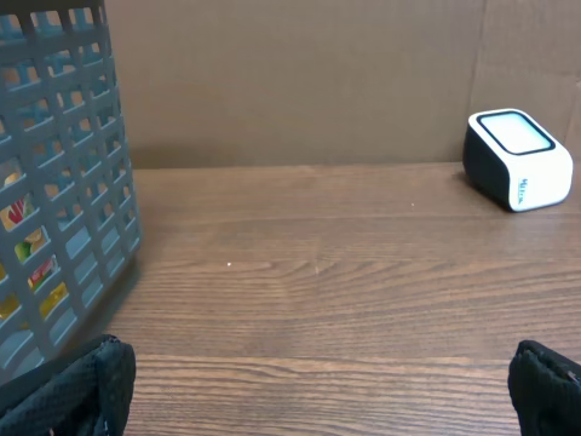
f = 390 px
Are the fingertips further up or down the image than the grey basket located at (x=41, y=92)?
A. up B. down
B
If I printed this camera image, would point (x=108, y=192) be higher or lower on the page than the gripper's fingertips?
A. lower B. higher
B
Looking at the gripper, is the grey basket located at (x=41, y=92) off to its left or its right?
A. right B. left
B
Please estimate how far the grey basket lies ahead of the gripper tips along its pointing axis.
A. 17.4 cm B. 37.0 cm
A
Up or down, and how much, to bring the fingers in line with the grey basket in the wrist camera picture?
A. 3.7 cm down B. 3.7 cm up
B
